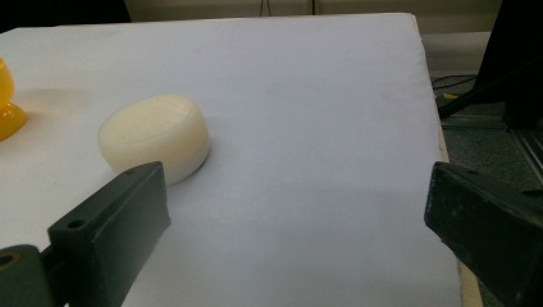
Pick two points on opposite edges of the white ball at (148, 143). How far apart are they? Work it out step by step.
Actual size ≈ 6.3 cm
Edges: (104, 157), (207, 127)
Apparent size = sqrt((207 - 104)^2 + (157 - 127)^2) = 107 px
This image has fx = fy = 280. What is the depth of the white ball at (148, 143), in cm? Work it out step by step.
Distance from the camera = focal length * actual size / apparent size = 280 * 6.3 / 107 = 16.5 cm
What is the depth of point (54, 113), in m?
0.275
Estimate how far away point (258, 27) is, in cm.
38.8
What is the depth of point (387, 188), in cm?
15.6
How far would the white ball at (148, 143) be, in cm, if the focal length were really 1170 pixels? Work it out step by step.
Distance from the camera = focal length * actual size / apparent size = 1170 * 6.3 / 107 = 68.9 cm
